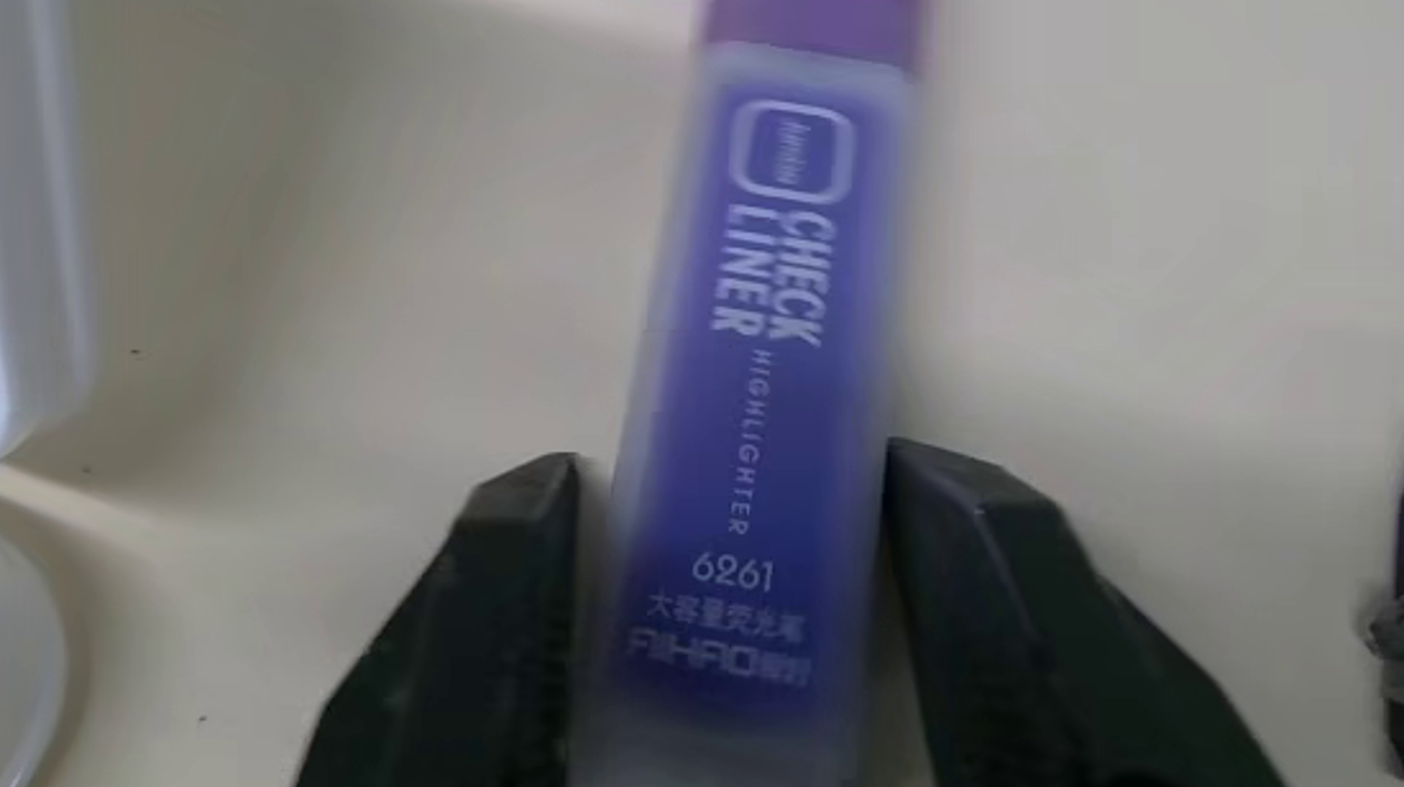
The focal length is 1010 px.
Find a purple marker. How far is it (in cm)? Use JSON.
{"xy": [763, 527], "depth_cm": 8.6}
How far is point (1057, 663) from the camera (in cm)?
6.4
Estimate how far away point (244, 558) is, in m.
0.101
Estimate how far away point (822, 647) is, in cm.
8.3
